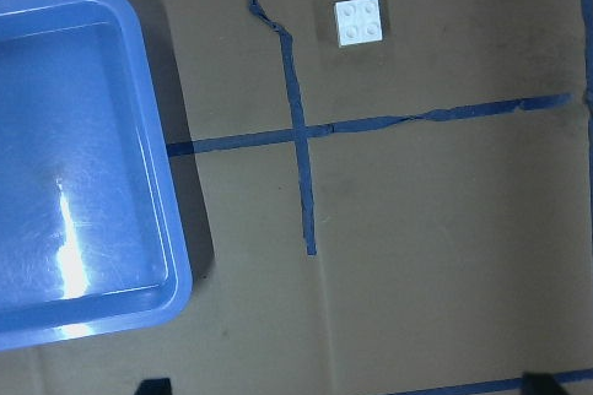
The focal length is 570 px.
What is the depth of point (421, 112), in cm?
45.9
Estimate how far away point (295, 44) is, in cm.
44.9
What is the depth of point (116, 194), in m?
0.462
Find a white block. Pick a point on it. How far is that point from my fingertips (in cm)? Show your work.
Where the fingertips would meet: at (344, 392), depth ≈ 16.0 cm
White block: at (356, 16), depth ≈ 42.7 cm
Ahead = object depth - fingertip depth = 42.7 - 16.0 = 26.7 cm
Right of the fingertips ≈ 2.8 cm
Down from the fingertips ≈ -18.2 cm
Distance = √(ahead² + right² + down²) = √(26.7² + 2.8² + (-18.2)²) = 32.4 cm
